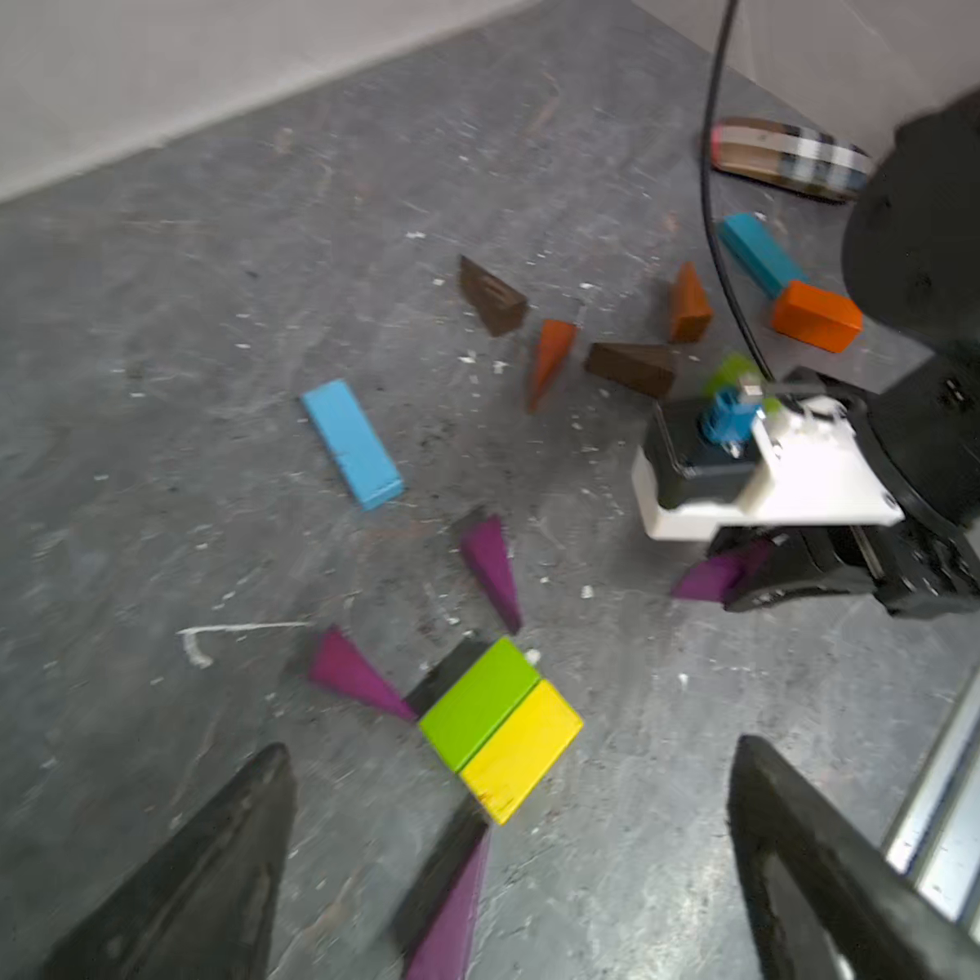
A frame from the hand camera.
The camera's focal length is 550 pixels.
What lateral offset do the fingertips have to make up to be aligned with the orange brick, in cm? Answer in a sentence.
For the fingers to line up with the orange brick, the hand should shift 24.4 cm right.

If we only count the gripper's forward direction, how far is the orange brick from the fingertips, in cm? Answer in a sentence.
To be level with the orange brick, the gripper must still advance 37.7 cm.

